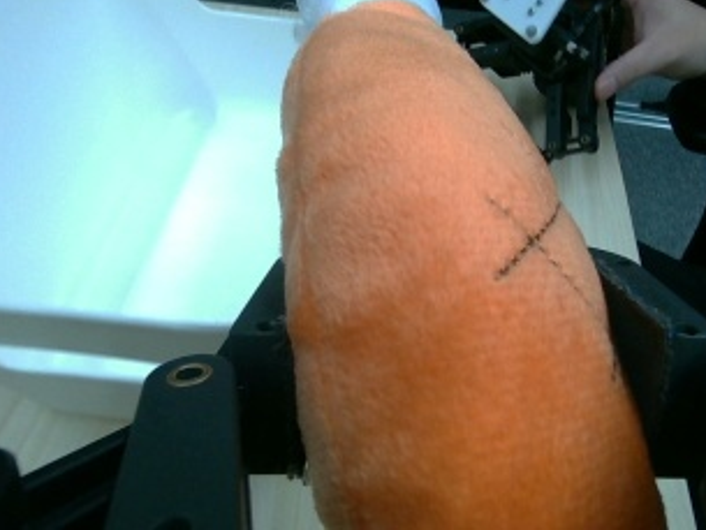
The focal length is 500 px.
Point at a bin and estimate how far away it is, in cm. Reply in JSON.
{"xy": [65, 183], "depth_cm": 29.3}
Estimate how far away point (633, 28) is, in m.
0.363
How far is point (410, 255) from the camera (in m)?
0.063
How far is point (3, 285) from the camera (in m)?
0.257
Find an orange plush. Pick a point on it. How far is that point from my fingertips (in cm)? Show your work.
Where the fingertips would meet: pixel (450, 285), depth ≈ 11.4 cm
Orange plush: pixel (450, 311), depth ≈ 6.2 cm
Forward = object depth - fingertip depth = 6.2 - 11.4 = -5.2 cm
Right of the fingertips ≈ -0.4 cm
Down from the fingertips ≈ 0.0 cm
Straight-line distance = sqrt(forward^2 + right^2 + down^2) = sqrt((-5.2)^2 + (-0.4)^2 + 0.0^2) = 5.2 cm
